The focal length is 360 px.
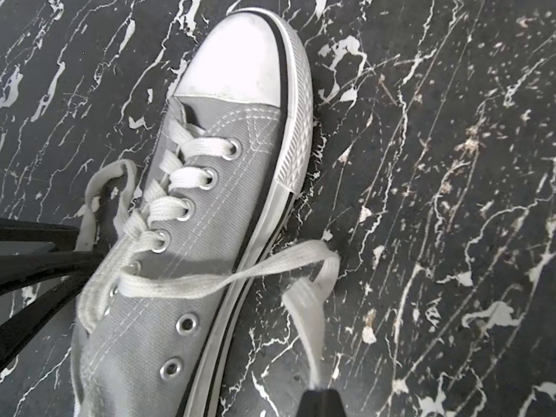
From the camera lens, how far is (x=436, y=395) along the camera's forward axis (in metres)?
0.145

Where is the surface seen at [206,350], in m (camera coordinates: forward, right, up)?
(0.173, -0.032, -0.061)

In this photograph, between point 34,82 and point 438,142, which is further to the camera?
point 34,82

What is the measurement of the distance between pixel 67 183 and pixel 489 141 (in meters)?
0.281

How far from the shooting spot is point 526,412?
0.424 feet

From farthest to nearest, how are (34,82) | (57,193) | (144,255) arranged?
(34,82)
(57,193)
(144,255)

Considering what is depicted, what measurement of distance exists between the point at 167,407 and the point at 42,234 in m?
0.134

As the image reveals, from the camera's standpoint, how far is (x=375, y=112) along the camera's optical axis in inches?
7.39

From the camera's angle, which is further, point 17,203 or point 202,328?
point 17,203

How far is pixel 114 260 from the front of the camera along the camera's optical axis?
0.169m

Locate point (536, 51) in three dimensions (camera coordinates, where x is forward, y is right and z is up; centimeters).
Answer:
(15.8, 12.5, 7.1)

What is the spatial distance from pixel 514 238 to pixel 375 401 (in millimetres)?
91

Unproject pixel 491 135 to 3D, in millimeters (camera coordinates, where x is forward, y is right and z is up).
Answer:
(158, 102, 33)

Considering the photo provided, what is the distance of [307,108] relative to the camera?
181 millimetres

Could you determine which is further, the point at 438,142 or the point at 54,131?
the point at 54,131

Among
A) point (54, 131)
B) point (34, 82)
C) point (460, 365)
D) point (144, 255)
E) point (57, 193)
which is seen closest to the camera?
point (460, 365)

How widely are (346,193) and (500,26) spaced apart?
0.112m

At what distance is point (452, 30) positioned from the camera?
179 mm

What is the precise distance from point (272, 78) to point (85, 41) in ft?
0.730

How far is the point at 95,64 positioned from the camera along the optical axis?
0.304 meters

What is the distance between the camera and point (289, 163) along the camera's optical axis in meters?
0.176

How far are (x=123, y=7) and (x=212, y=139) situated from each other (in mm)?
210

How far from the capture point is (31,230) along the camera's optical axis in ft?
0.735
